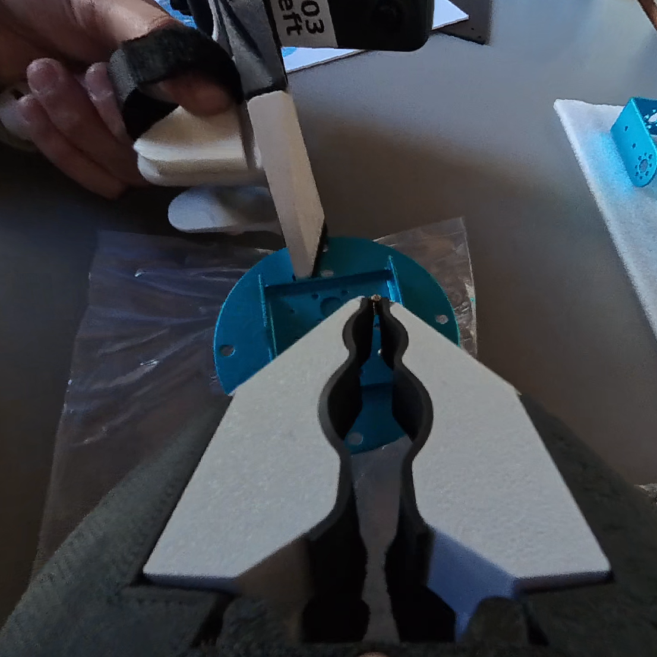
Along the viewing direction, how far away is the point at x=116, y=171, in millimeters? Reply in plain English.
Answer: The photo places the point at x=116, y=171 at a depth of 225 mm.
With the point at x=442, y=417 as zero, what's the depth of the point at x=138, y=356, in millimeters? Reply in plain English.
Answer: With the point at x=442, y=417 set to zero depth, the point at x=138, y=356 sits at 126 mm.
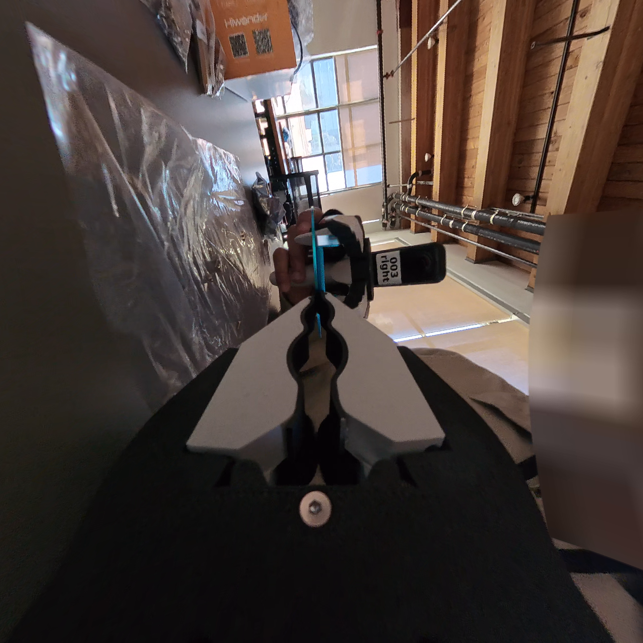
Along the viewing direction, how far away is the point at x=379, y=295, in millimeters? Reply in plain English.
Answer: The photo places the point at x=379, y=295 at a depth of 3686 mm.
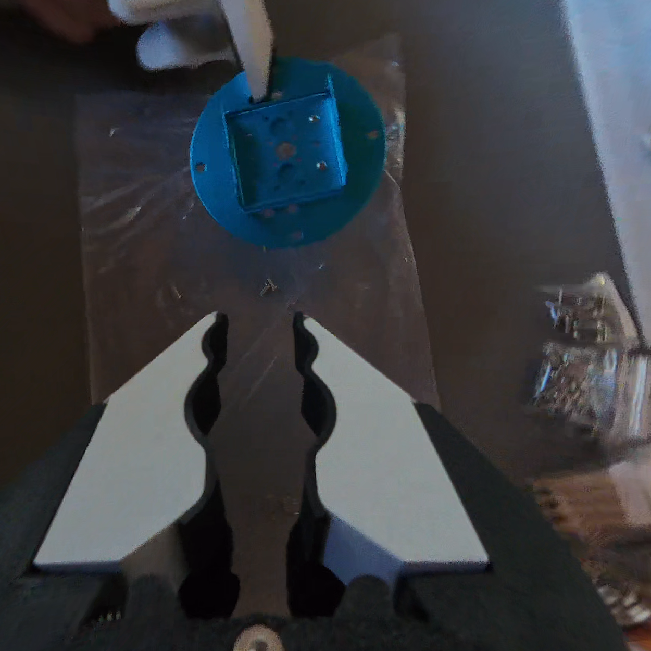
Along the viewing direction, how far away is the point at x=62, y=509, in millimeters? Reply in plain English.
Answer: The photo places the point at x=62, y=509 at a depth of 62 mm.
